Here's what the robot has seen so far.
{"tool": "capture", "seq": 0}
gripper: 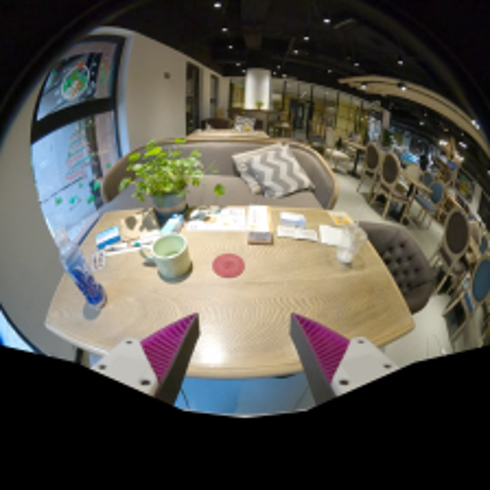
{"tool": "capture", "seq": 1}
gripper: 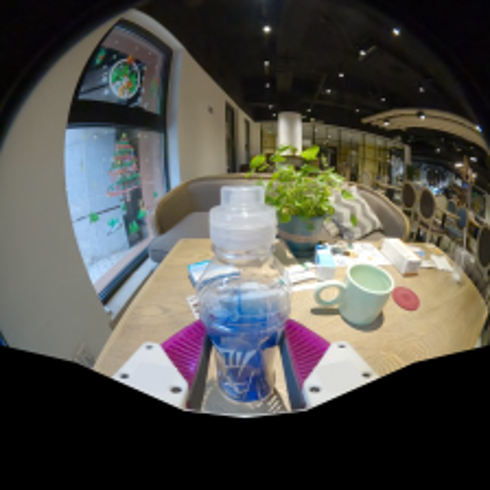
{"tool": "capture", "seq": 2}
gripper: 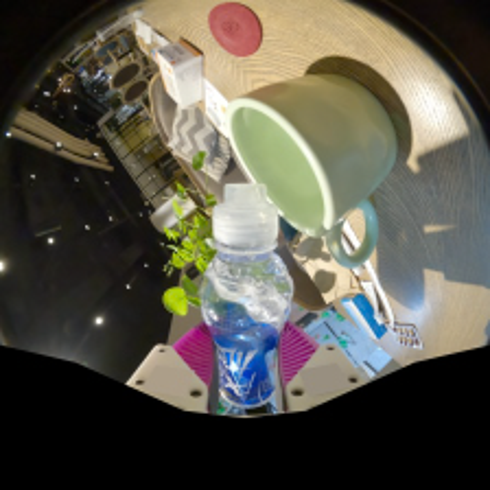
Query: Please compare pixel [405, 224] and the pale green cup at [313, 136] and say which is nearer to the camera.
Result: the pale green cup at [313, 136]
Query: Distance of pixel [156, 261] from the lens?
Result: roughly 4635 millimetres
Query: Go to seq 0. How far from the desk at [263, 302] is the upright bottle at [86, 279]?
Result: roughly 452 millimetres
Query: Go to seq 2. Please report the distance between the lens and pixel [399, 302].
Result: roughly 178 millimetres
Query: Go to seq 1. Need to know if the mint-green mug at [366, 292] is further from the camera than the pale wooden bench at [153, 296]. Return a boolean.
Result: false
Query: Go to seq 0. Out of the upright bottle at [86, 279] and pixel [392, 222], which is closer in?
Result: the upright bottle at [86, 279]
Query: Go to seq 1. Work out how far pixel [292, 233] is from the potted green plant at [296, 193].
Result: roughly 110 millimetres
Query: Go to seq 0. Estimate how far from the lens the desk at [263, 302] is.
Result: roughly 446 millimetres
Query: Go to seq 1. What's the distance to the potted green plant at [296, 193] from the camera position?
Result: roughly 450 millimetres
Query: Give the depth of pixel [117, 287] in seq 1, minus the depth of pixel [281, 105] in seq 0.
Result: -3722 millimetres
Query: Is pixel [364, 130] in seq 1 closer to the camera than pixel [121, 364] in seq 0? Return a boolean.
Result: false
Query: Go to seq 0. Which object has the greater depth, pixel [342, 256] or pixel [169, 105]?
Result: pixel [169, 105]
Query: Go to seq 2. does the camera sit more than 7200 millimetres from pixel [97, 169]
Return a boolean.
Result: false
